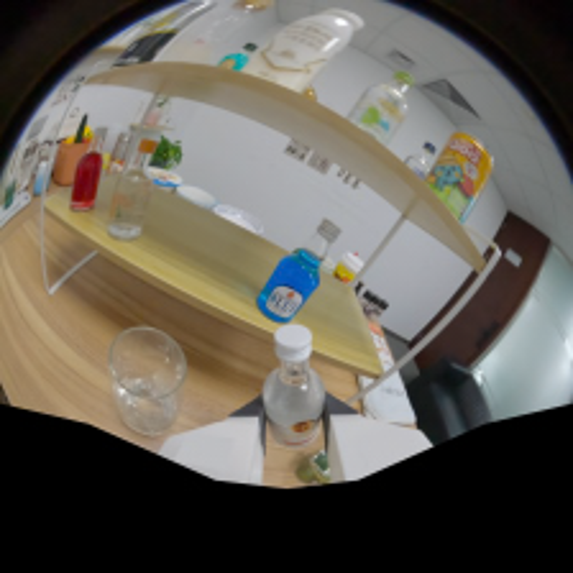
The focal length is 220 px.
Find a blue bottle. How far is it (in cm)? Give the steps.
Location: (298, 274)
Opposite edges: (267, 316), (334, 226)
Span in the image = √((334 − 267)² + (316 − 226)²) = 112 px
Actual span ≈ 9.7 cm
Distance from the camera = focal length × actual span ÷ span in the image = 220 × 9.7 ÷ 112 = 19.1 cm
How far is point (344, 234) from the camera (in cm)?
201.1
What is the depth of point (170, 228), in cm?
22.7
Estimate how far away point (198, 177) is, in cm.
174.1
